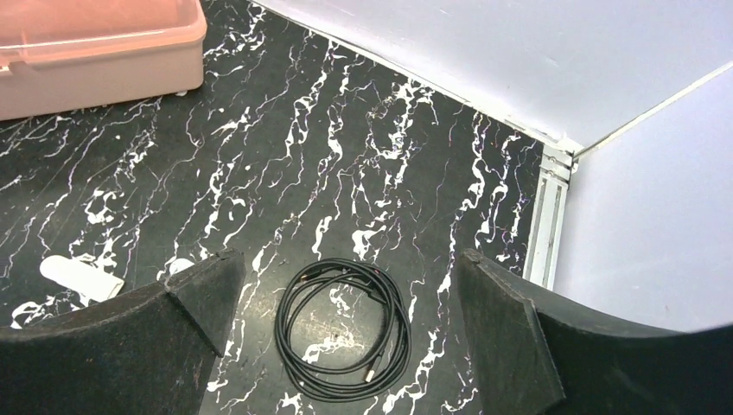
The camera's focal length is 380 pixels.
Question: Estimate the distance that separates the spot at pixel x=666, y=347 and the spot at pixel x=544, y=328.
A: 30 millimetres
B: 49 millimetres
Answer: A: 30 millimetres

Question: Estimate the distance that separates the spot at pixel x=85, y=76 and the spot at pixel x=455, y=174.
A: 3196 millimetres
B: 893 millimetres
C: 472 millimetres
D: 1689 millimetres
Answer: C: 472 millimetres

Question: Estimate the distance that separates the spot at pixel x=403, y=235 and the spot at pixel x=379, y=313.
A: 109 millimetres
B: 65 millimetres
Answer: A: 109 millimetres

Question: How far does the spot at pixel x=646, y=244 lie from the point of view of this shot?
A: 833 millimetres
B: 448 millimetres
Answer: B: 448 millimetres

